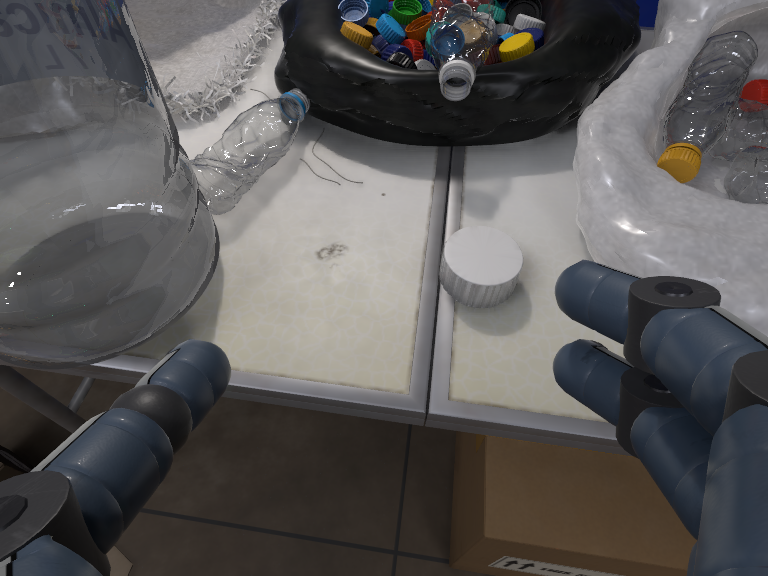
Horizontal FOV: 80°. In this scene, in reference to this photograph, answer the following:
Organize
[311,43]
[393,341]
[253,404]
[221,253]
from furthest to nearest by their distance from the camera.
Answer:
[253,404] > [311,43] > [221,253] > [393,341]

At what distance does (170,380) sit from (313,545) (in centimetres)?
90.3

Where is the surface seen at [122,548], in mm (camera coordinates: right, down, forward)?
(-493, 492, 870)

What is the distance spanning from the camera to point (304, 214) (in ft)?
1.37

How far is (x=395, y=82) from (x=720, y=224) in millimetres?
287

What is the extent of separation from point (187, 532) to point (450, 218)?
836mm

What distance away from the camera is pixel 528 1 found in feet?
1.71

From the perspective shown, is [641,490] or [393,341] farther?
[641,490]

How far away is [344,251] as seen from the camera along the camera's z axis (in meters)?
0.39

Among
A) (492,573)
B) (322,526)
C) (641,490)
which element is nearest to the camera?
(641,490)

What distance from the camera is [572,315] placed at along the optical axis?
11.4cm

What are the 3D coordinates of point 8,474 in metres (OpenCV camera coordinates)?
(-0.622, 0.309, 0.763)

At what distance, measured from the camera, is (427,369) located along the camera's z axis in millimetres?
325

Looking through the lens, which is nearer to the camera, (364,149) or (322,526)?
(364,149)

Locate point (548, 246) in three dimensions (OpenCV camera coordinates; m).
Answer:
(0.141, -0.036, 0.396)

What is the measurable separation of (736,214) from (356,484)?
81.5 centimetres

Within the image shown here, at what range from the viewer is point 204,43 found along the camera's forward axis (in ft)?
1.96

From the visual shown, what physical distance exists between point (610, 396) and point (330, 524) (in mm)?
914

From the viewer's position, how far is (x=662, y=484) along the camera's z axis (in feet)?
0.29

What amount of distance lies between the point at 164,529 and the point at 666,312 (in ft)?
3.41

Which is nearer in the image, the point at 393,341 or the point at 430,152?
the point at 393,341

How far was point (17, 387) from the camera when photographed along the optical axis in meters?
0.60

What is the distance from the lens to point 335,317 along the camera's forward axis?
351 mm
